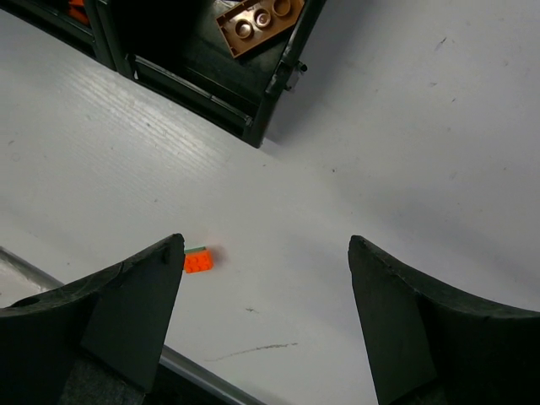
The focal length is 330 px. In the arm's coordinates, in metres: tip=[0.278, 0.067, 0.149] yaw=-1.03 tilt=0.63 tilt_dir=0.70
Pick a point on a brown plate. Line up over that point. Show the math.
Brown plate: at (258, 24)
Where the gripper would land: (291, 181)
Offset right in the image: about -0.024 m
Offset up in the image: about 0.121 m
Image right, in the arm's axes = (cos(yaw), sin(yaw)) = (cos(-1.03), sin(-1.03)) = (0.515, -0.857)
Image up, in the arm's axes = (-sin(yaw), cos(yaw)) = (0.857, 0.515)
Move = offset right * image right + offset up * image up = -0.024 * (0.515, -0.857) + 0.121 * (0.857, 0.515) = (0.091, 0.083) m
Goal = tip + move = (0.278, 0.067) + (0.091, 0.083) = (0.369, 0.150) m
Distance to move = sqrt(0.091^2 + 0.083^2) = 0.123 m
Lined up before moving (within 0.02 m)? 0.123 >= 0.02, so no
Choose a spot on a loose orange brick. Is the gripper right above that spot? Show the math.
Loose orange brick: at (199, 261)
Where the gripper would land: (291, 181)
Offset right in the image: about -0.079 m
Offset up in the image: about -0.070 m
Image right, in the arm's axes = (cos(yaw), sin(yaw)) = (cos(-1.03), sin(-1.03)) = (0.515, -0.857)
Image up, in the arm's axes = (-sin(yaw), cos(yaw)) = (0.857, 0.515)
Move = offset right * image right + offset up * image up = -0.079 * (0.515, -0.857) + (-0.070) * (0.857, 0.515) = (-0.101, 0.032) m
Goal = tip + move = (0.278, 0.067) + (-0.101, 0.032) = (0.177, 0.099) m
Distance to move = sqrt((-0.101)^2 + 0.032^2) = 0.106 m
Lined up (within 0.02 m)? 0.106 >= 0.02, so no
